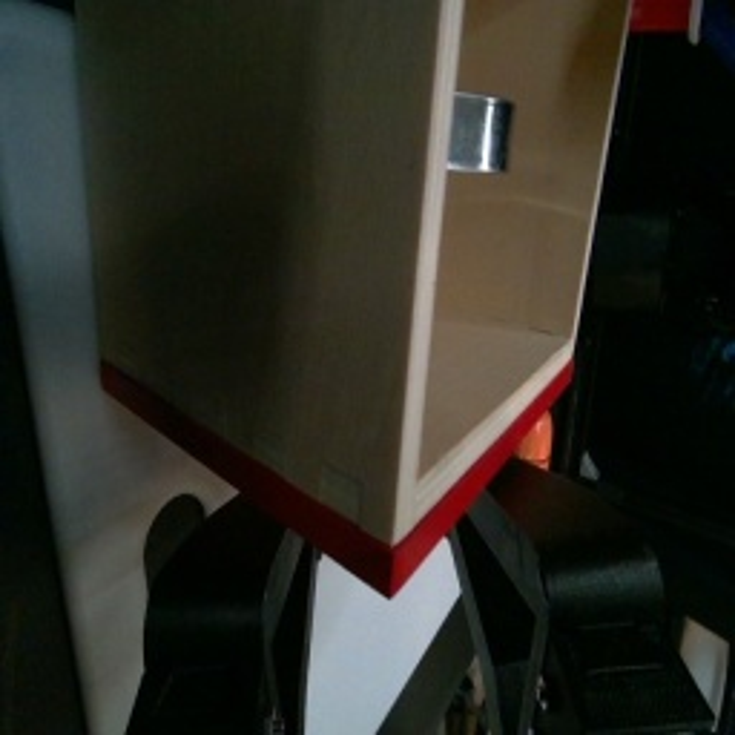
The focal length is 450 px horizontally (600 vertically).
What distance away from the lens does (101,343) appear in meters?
0.117

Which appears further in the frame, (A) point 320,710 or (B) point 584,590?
(A) point 320,710

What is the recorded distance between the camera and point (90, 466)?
0.403 feet

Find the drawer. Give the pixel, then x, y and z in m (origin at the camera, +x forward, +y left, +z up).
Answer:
[291, 259], at (0.066, 0.012, 0.013)

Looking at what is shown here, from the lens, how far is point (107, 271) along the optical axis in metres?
0.109

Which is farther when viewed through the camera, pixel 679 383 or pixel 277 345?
pixel 679 383

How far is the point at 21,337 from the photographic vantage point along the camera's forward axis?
10.7cm

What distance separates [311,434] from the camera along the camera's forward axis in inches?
2.68

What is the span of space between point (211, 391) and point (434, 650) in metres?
0.318

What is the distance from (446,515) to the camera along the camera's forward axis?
0.074 m

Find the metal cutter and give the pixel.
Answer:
(483, 130)

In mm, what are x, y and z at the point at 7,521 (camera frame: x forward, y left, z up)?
(110, 90, -27)

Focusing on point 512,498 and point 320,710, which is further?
point 320,710

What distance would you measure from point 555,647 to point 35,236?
0.419ft

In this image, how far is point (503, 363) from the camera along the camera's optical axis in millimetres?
111

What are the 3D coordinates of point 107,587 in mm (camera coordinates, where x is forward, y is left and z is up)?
(131, 78, -47)

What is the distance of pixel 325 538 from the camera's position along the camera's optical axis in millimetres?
68

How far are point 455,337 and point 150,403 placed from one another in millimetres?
80

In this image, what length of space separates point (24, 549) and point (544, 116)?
0.533 ft
